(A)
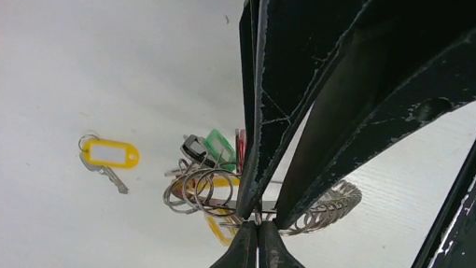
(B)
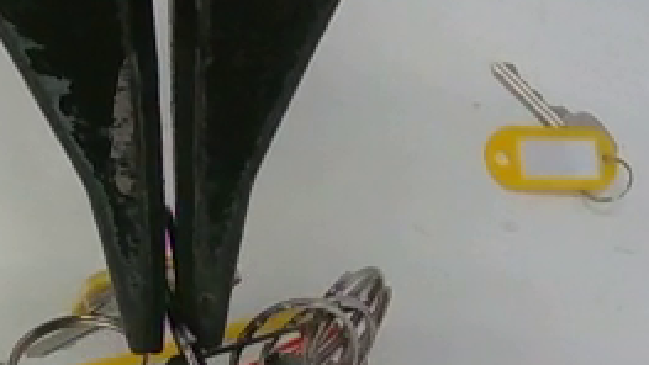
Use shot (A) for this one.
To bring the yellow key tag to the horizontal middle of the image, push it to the right.
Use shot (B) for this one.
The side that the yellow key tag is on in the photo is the right.
